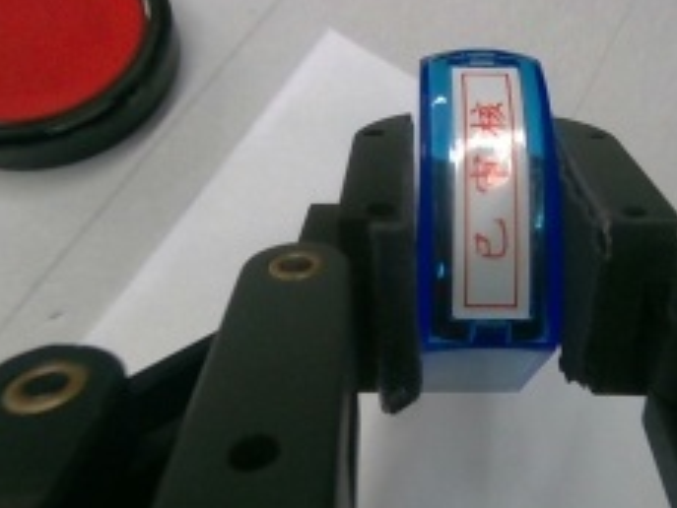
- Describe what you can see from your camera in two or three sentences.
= My black gripper is holding a blue, translucent stamp with a white label that has red Chinese characters and a red border. Beneath it is a white sheet of paper lying on a light-coloured surface. At the top left is part of a round, red pad with a black rim.
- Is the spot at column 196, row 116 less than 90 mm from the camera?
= No.
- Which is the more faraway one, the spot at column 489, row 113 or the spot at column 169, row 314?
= spot at column 169, row 314
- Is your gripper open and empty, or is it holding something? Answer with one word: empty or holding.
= Holding
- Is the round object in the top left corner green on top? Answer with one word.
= No
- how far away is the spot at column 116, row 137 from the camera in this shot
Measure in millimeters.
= 170
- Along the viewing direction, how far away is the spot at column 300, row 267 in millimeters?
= 81
